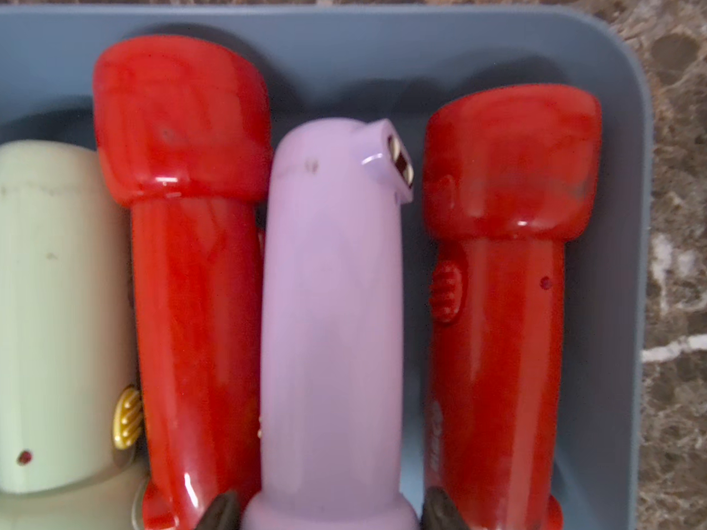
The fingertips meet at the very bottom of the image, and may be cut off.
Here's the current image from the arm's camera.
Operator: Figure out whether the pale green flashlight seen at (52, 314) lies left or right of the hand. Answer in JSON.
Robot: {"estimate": "left"}
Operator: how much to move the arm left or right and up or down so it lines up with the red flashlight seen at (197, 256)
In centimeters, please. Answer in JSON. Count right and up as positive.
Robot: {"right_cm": -3.3, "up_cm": 5.5}
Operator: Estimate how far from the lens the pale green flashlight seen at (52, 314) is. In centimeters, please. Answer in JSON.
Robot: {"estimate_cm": 9.6}
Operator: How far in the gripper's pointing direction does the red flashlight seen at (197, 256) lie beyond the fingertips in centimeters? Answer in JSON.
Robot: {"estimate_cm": 2.5}
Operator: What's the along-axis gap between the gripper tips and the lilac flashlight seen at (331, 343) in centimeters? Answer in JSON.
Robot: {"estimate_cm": 0.6}
